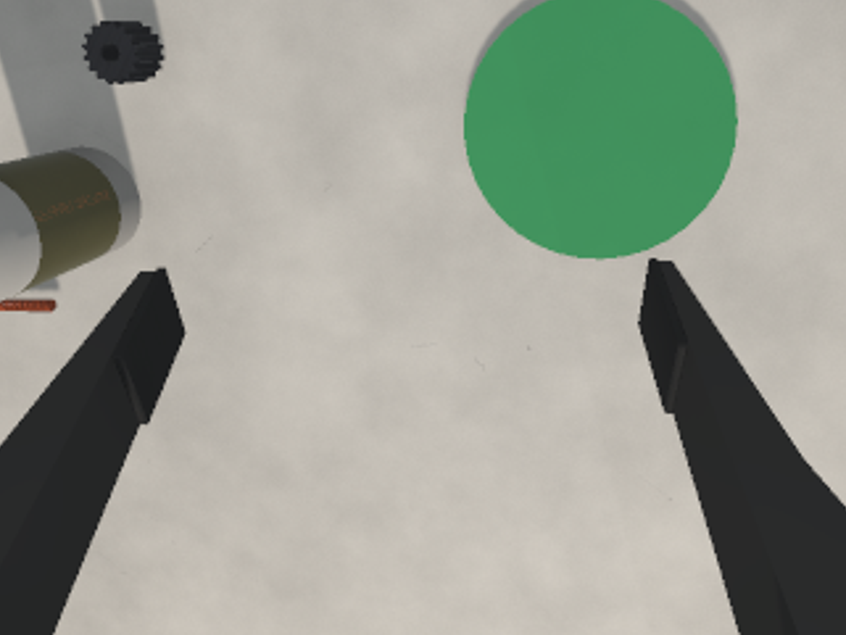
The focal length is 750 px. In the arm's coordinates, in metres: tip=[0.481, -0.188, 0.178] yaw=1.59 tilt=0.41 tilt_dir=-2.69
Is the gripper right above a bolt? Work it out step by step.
Bolt: pixel (11, 306)
Spot straight below the gripper: (505, 165)
Error right in the picture ≈ -0.227 m
Error up in the picture ≈ -0.068 m
Picture right, in the arm's axes = (cos(yaw), sin(yaw)) = (cos(1.59), sin(1.59)) = (-0.019, 1.000)
Picture up, in the arm's axes = (-sin(yaw), cos(yaw)) = (-1.000, -0.019)
Move = error right × picture right + error up × picture up = -0.227 × (-0.019, 1.000) + (-0.068) × (-1.000, -0.019) = (0.072, -0.226) m
Target = tip + move = (0.481, -0.188) + (0.072, -0.226) = (0.553, -0.414) m
Distance to move = √(0.072² + (-0.226)²) = 0.237 m
Lined up (within 0.02 m)? 0.237 ≥ 0.02, so no
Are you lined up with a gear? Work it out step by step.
Gear: pixel (122, 51)
Spot straight below the gripper: (505, 165)
Error right in the picture ≈ -0.149 m
Error up in the picture ≈ 0.046 m
Picture right, in the arm's axes = (cos(yaw), sin(yaw)) = (cos(1.59), sin(1.59)) = (-0.019, 1.000)
Picture up, in the arm's axes = (-sin(yaw), cos(yaw)) = (-1.000, -0.019)
Move = error right × picture right + error up × picture up = -0.149 × (-0.019, 1.000) + 0.046 × (-1.000, -0.019) = (-0.043, -0.150) m
Target = tip + move = (0.481, -0.188) + (-0.043, -0.150) = (0.438, -0.338) m
Distance to move = √((-0.043)² + (-0.150)²) = 0.156 m
Lined up (within 0.02 m)? 0.156 ≥ 0.02, so no
